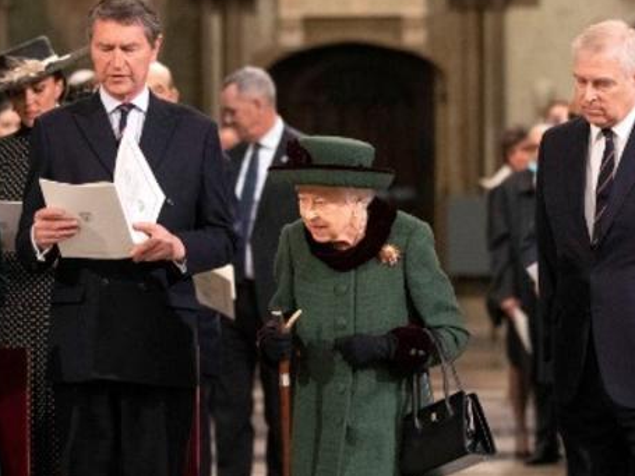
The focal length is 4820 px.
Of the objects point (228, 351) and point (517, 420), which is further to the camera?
point (517, 420)

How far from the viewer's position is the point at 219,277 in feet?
56.0

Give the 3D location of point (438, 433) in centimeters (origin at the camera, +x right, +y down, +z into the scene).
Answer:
(34, 54, 1332)

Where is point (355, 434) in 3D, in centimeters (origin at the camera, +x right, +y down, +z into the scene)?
(11, 56, 1361)

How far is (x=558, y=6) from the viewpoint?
3904cm

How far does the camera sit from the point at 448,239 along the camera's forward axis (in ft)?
128

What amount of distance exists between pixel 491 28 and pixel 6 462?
79.9ft

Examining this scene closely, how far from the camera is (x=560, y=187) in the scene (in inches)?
569

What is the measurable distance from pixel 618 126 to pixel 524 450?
11437 mm

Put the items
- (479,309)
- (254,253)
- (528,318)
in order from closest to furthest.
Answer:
(254,253) < (528,318) < (479,309)

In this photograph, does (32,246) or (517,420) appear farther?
(517,420)

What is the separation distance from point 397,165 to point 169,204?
25728 mm

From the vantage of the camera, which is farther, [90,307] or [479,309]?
[479,309]

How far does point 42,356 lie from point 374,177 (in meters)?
2.54

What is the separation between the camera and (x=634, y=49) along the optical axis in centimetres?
1403

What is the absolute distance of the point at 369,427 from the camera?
44.6 ft

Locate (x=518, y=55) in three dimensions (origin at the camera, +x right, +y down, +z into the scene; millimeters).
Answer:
(1630, -1483, 39134)

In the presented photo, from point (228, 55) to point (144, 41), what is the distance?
83.4ft

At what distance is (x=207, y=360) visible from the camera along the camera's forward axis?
17951mm

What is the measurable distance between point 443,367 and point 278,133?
22.1 ft

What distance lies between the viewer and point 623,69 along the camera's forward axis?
14.0m

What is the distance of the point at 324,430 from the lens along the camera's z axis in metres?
13.7

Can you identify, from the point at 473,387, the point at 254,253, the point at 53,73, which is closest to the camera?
the point at 53,73
